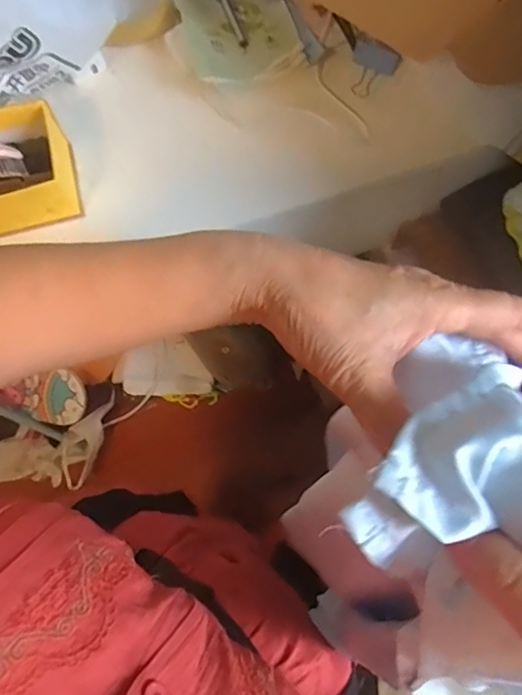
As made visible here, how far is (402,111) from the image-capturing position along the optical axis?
0.61 metres

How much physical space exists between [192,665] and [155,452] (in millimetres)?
1098

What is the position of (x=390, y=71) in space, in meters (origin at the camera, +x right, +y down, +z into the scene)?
(0.149, -0.318, 0.622)

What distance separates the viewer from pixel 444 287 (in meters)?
0.25

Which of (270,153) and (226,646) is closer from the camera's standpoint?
(226,646)

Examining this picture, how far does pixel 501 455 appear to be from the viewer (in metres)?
0.20

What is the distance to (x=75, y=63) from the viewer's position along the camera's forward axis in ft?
1.86

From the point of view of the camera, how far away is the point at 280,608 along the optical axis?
1.217 ft

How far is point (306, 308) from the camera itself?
0.775 ft

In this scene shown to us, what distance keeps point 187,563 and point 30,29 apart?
0.49 metres

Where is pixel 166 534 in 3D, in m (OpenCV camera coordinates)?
(-0.068, 0.133, 0.386)

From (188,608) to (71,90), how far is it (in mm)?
572

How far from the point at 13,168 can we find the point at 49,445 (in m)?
0.91

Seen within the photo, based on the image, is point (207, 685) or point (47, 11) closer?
point (207, 685)

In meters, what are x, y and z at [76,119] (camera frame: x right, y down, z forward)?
(-0.208, -0.257, 0.610)

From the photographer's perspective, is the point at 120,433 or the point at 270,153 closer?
the point at 270,153

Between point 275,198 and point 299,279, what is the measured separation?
38.3 centimetres

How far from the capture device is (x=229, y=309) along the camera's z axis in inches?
10.12

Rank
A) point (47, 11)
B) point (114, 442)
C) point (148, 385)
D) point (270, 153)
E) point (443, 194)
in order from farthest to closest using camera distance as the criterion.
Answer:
1. point (114, 442)
2. point (148, 385)
3. point (443, 194)
4. point (270, 153)
5. point (47, 11)

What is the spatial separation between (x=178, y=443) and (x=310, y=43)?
96.1 centimetres

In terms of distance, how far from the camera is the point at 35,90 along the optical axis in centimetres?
58.4

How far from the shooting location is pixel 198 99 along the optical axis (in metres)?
0.60

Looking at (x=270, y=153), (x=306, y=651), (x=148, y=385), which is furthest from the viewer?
(x=148, y=385)
